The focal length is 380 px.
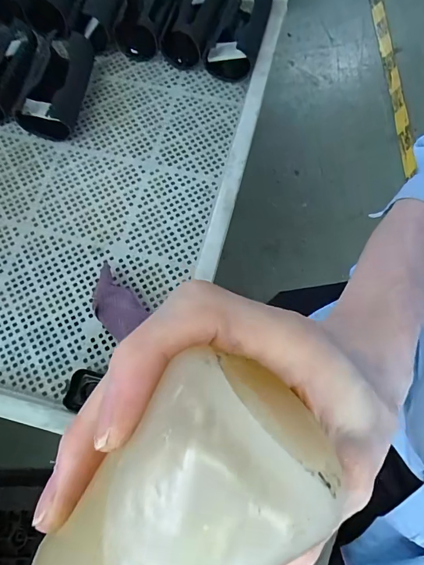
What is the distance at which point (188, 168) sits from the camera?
59.7 centimetres

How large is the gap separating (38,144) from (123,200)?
0.174 meters

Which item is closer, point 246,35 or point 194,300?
point 194,300

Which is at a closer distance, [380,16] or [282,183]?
[282,183]

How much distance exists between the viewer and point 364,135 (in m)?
1.154

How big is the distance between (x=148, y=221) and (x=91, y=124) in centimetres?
19.9

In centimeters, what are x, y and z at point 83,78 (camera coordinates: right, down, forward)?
(-21.3, -33.8, 63.0)

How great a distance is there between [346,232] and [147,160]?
2.326ft

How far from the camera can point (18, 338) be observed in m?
0.521

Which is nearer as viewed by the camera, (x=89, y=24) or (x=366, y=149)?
(x=89, y=24)

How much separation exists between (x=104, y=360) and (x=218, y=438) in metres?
0.445

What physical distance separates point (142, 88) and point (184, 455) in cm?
67.0

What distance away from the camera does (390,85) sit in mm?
1202

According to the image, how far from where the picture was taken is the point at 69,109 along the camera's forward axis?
607mm

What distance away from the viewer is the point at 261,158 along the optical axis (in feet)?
3.765

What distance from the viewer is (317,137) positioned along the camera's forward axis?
1.161 meters

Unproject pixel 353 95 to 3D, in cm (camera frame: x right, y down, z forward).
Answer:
(45.2, -59.7, 121.4)

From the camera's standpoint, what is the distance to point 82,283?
21.28 inches

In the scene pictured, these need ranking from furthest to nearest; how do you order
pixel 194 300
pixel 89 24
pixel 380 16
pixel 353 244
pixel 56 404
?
1. pixel 380 16
2. pixel 353 244
3. pixel 89 24
4. pixel 56 404
5. pixel 194 300

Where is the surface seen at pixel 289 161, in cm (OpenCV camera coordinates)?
(23.2, -36.2, 113.1)

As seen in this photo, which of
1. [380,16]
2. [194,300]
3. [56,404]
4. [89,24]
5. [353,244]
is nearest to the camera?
[194,300]

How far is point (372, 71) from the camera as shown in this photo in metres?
1.252

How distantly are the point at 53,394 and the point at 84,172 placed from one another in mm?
333
